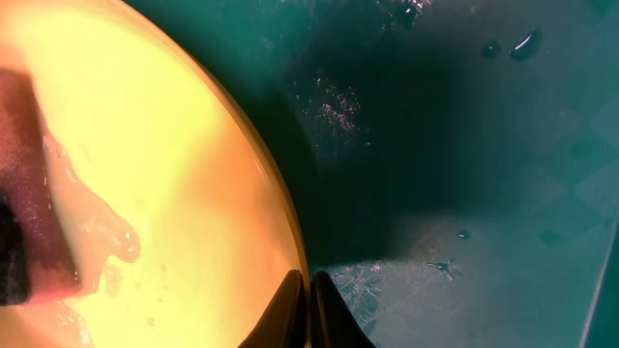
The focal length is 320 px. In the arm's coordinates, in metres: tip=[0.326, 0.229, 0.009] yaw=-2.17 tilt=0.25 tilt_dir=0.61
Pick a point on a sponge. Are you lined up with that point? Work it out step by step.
Sponge: pixel (25, 193)
Going straight down, the gripper lands at: (315, 263)
Error right in the image ≈ -0.119 m
Error up in the image ≈ 0.013 m
Image right, in the arm's axes = (cos(yaw), sin(yaw)) = (cos(-2.17), sin(-2.17)) = (-0.564, -0.826)
Image up, in the arm's axes = (-sin(yaw), cos(yaw)) = (0.826, -0.564)
Move = error right * image right + error up * image up = -0.119 * (-0.564, -0.826) + 0.013 * (0.826, -0.564) = (0.078, 0.091) m
New position = tip + move = (0.326, 0.229) + (0.078, 0.091) = (0.404, 0.320) m
Length of the move = sqrt(0.078^2 + 0.091^2) = 0.120 m
Lined up (within 0.02 m)? 0.120 >= 0.02, so no
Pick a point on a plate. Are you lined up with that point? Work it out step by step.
Plate: pixel (145, 145)
Going straight down, the gripper lands at: (315, 263)
Error right in the image ≈ -0.060 m
Error up in the image ≈ 0.036 m
Image right, in the arm's axes = (cos(yaw), sin(yaw)) = (cos(-2.17), sin(-2.17)) = (-0.564, -0.826)
Image up, in the arm's axes = (-sin(yaw), cos(yaw)) = (0.826, -0.564)
Move = error right * image right + error up * image up = -0.060 * (-0.564, -0.826) + 0.036 * (0.826, -0.564) = (0.064, 0.029) m
New position = tip + move = (0.326, 0.229) + (0.064, 0.029) = (0.390, 0.258) m
Length of the move = sqrt(0.064^2 + 0.029^2) = 0.070 m
Lined up (within 0.02 m)? 0.070 >= 0.02, so no
